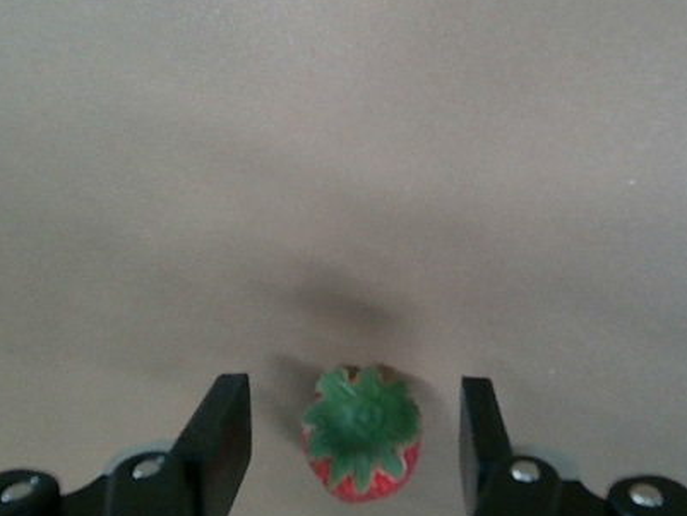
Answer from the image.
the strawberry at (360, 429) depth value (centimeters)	16.1
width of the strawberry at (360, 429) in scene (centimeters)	2.9
